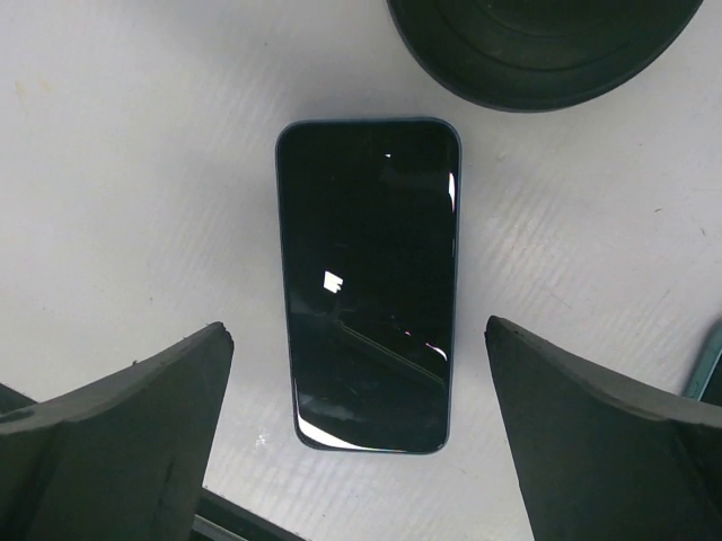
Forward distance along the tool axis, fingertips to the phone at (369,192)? The phone at (369,192): 2.2 inches.
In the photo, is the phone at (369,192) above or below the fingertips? The phone at (369,192) appears above the fingertips in the photo.
